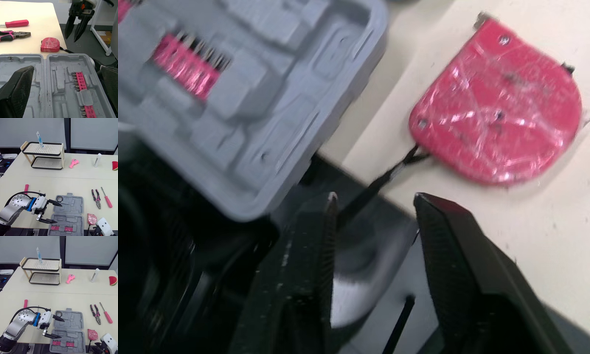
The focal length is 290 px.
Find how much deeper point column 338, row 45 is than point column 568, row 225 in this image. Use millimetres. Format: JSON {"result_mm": 21}
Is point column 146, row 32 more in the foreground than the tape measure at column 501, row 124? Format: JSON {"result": false}
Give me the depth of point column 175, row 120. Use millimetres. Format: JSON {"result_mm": 166}
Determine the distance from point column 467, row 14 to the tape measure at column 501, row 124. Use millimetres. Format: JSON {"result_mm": 58}
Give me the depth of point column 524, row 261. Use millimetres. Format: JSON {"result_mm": 124}
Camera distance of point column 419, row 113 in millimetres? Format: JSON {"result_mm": 125}
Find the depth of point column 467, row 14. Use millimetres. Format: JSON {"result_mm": 135}
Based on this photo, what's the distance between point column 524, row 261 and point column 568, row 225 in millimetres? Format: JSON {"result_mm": 23}
